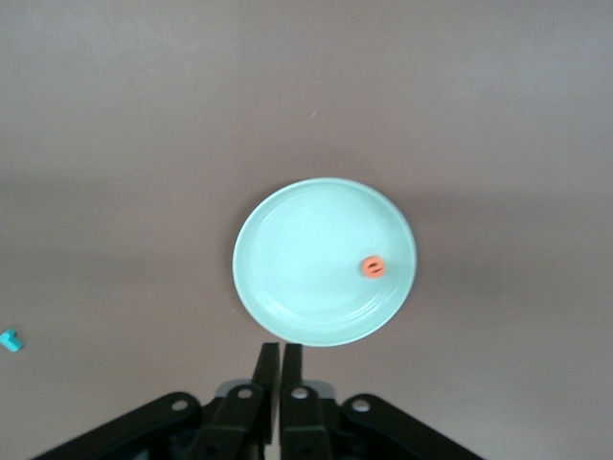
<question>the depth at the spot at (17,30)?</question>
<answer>34.6 centimeters</answer>
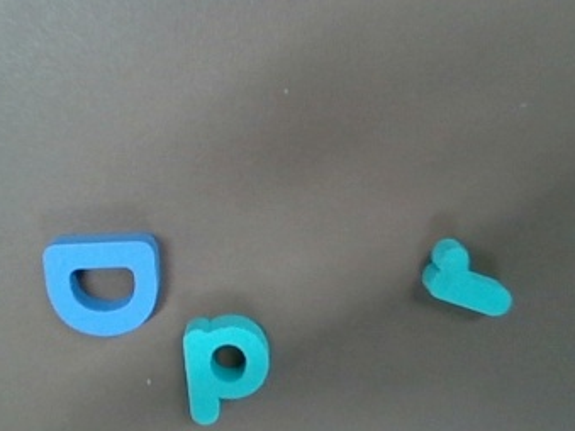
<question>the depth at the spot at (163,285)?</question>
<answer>19.1 centimeters</answer>
